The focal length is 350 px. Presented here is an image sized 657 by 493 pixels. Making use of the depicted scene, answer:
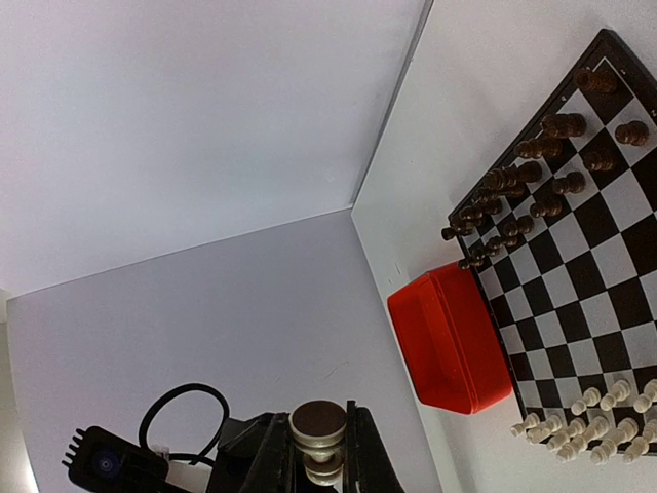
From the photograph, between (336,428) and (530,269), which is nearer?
(336,428)

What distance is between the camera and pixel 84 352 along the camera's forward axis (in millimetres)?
684

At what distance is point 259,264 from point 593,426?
71.2cm

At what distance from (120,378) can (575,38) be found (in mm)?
924

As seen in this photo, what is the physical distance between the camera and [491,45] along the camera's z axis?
10.25 inches

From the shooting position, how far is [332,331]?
0.762 metres

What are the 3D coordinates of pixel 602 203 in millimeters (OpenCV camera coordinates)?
(192, -29, 188)

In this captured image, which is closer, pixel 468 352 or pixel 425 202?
pixel 468 352

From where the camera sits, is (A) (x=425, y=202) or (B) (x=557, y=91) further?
(A) (x=425, y=202)

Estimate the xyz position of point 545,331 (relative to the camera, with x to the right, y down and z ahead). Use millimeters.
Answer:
(203, 76, 270)

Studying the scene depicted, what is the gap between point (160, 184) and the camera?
541 millimetres

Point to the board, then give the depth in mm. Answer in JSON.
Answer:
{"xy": [585, 268], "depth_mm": 214}

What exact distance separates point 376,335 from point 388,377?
0.099 m

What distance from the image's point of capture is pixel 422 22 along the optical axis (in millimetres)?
361

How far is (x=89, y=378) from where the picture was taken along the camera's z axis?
2.181 ft

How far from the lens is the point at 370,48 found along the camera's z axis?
406mm

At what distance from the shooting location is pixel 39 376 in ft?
2.114

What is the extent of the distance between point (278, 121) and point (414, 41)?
225 mm
